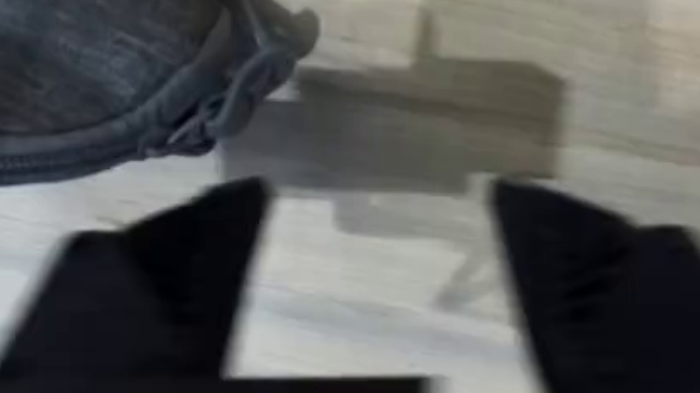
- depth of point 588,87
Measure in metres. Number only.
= 0.193
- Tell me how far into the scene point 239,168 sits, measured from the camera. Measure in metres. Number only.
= 0.231
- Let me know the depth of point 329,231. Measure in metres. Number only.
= 0.243
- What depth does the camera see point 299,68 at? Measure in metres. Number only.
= 0.204
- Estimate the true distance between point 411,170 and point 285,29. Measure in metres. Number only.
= 0.066
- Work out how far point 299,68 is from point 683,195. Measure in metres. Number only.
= 0.139
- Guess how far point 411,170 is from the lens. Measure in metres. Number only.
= 0.221
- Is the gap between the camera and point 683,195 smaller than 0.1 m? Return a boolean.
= False
